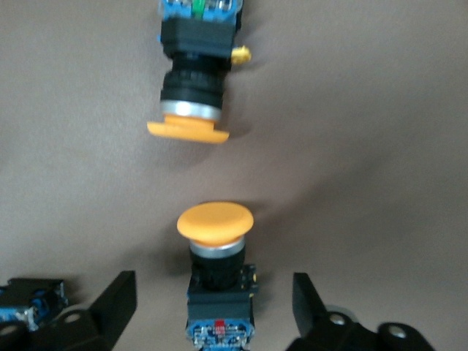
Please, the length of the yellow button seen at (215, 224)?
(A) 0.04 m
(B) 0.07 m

(A) 0.04 m

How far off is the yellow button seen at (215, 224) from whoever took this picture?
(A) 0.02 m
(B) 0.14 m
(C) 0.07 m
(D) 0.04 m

(B) 0.14 m

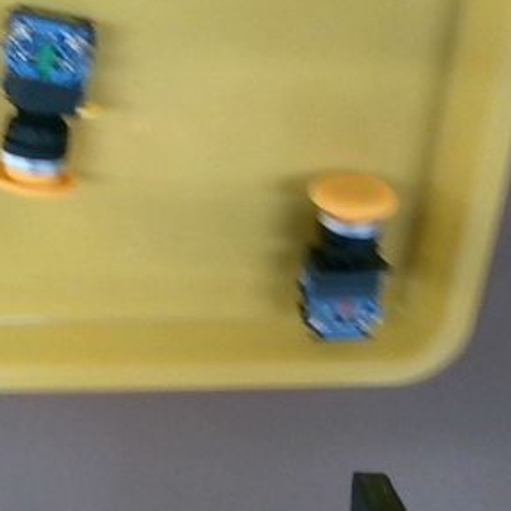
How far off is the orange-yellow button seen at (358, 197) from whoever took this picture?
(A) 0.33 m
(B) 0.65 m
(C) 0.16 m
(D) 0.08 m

(A) 0.33 m

